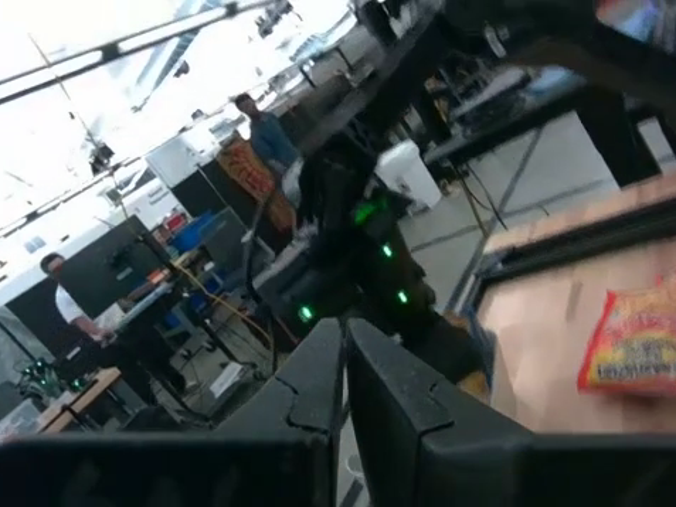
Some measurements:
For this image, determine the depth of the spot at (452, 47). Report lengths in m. About 0.40 metres.
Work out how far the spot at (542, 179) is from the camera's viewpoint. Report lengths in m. About 3.17 metres.
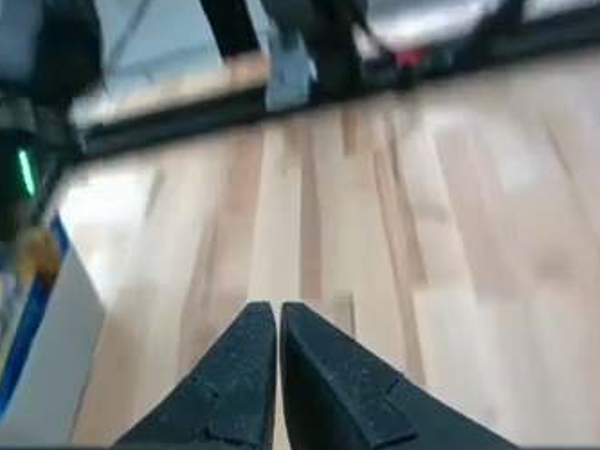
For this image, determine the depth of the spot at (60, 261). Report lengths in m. About 0.46 metres.
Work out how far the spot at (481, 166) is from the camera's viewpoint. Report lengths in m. About 0.54 metres.
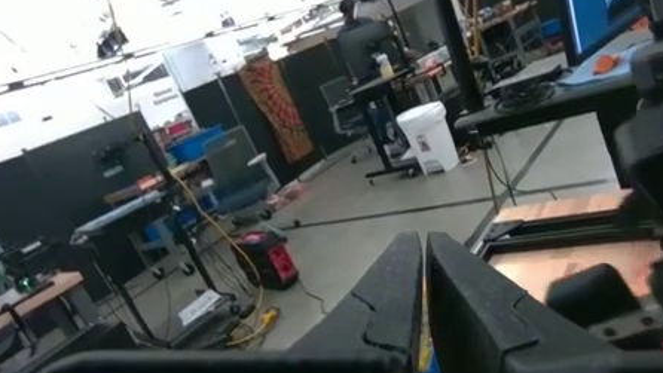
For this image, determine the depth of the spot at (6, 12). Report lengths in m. About 3.97 metres.
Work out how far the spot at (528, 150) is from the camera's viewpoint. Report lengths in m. About 3.68 metres.
